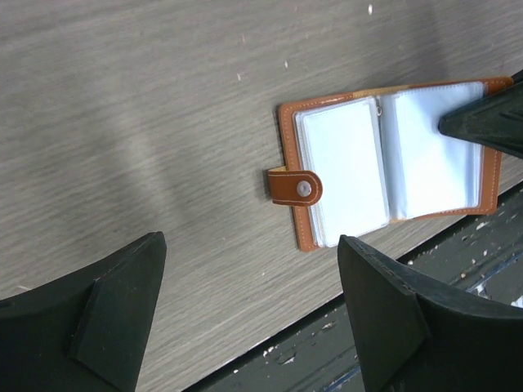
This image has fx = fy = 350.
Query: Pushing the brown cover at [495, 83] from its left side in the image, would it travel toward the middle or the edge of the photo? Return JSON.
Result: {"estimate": "the edge"}
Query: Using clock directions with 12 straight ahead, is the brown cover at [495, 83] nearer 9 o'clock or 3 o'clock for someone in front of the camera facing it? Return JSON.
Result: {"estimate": "9 o'clock"}
